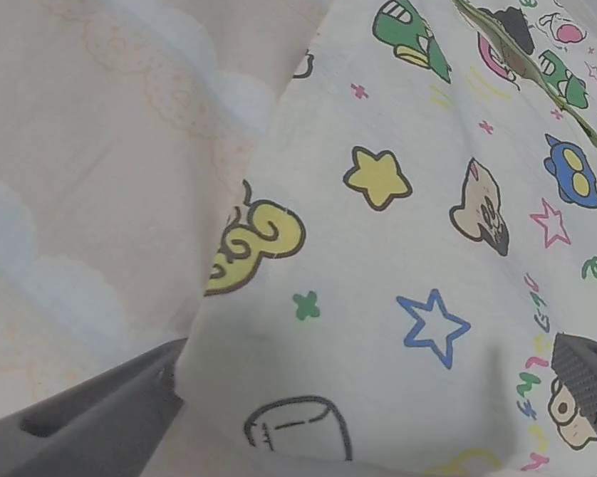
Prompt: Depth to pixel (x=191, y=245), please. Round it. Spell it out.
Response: ten centimetres

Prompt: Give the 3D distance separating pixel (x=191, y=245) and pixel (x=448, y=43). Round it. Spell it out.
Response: seventeen centimetres

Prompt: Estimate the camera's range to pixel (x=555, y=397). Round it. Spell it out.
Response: twelve centimetres

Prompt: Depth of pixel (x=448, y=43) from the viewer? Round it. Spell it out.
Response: seventeen centimetres

